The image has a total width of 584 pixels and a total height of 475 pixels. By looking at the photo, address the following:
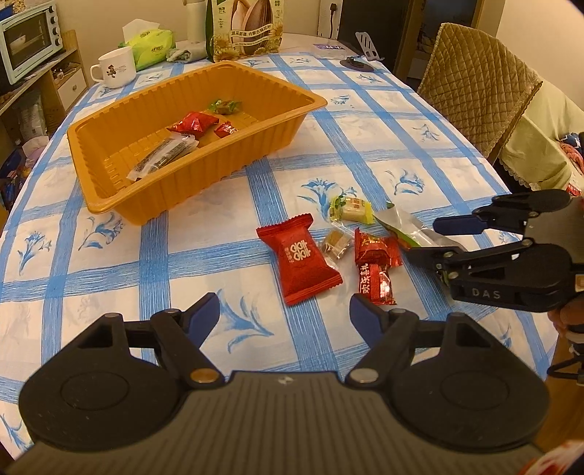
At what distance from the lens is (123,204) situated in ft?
0.661

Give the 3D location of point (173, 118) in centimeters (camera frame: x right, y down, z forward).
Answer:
(-16.5, -16.8, 35.6)

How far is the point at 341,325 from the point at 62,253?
28.7cm

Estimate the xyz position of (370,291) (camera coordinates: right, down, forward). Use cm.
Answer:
(6.8, 4.8, 20.7)

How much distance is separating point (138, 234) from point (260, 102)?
9.52 inches

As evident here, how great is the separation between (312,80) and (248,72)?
188mm

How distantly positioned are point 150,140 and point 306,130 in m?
0.220

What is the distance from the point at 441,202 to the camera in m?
0.294

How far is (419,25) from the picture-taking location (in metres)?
1.881

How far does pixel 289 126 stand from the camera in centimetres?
29.3

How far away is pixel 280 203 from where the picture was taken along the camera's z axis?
273 millimetres

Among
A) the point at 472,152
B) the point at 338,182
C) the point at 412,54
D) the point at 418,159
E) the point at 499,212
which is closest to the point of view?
the point at 499,212

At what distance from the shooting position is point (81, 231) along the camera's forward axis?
0.237m

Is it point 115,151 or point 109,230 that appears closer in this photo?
point 109,230

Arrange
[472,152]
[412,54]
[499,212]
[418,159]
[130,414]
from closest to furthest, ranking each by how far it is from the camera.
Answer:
[130,414]
[499,212]
[418,159]
[472,152]
[412,54]

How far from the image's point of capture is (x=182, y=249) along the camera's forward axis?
234mm

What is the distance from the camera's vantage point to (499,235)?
0.270 metres

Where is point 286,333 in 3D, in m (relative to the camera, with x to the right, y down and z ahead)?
(0.001, 0.077, 0.196)

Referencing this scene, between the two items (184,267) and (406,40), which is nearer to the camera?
(184,267)

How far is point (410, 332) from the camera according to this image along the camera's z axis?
0.254 ft

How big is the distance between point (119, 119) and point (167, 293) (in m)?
0.258

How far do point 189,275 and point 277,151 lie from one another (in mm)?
188

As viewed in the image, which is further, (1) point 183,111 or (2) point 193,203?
(1) point 183,111
